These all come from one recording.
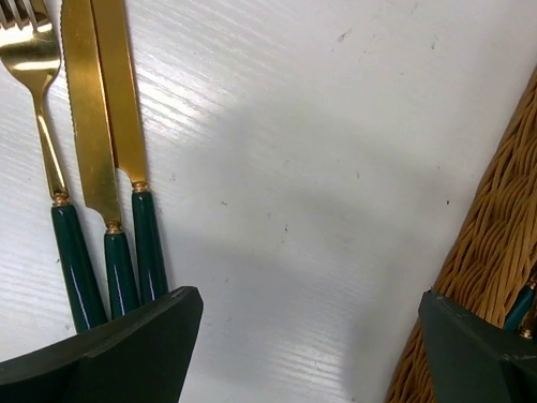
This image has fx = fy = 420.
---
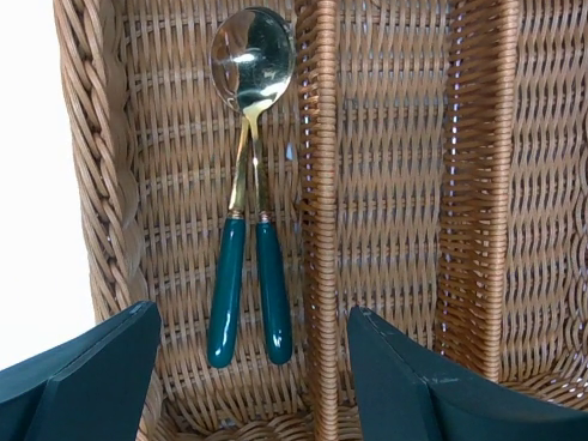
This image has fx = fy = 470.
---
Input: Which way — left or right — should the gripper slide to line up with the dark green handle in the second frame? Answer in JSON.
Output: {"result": "right"}
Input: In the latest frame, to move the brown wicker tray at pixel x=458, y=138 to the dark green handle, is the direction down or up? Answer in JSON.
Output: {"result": "down"}
